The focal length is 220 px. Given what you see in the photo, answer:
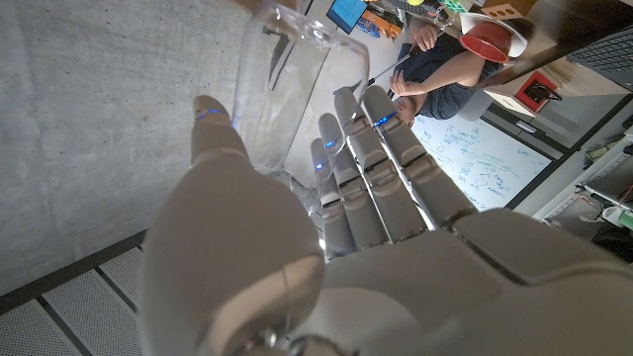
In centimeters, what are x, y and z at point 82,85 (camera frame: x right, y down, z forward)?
(-83.5, -33.8, 77.9)

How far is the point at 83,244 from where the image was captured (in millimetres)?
1107

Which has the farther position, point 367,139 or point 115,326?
point 115,326

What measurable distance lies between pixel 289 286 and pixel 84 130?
1230 millimetres

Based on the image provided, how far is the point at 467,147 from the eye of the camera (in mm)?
1684

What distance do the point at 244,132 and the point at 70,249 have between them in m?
1.544

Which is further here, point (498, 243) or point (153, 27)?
point (153, 27)

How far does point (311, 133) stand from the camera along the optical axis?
10.7 centimetres

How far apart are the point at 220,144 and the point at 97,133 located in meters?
1.202

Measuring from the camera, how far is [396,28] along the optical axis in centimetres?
165.3

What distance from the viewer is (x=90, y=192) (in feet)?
3.277

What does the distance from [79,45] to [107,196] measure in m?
0.632

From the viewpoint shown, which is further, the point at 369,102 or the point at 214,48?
the point at 214,48

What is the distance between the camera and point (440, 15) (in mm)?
772

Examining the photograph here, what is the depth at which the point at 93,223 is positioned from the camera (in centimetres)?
109.1

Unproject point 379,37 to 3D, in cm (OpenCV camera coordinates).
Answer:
(54.0, -122.1, 191.7)

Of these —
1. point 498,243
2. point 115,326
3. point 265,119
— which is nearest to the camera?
point 498,243

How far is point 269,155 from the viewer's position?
109 millimetres

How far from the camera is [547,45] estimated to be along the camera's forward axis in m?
0.609

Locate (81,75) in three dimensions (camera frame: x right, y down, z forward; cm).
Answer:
(-82.1, -36.3, 76.3)

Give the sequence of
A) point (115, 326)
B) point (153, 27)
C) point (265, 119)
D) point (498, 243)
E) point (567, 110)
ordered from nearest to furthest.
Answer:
point (498, 243)
point (265, 119)
point (153, 27)
point (115, 326)
point (567, 110)

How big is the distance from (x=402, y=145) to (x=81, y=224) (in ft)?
4.960

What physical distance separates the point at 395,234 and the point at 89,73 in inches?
45.31
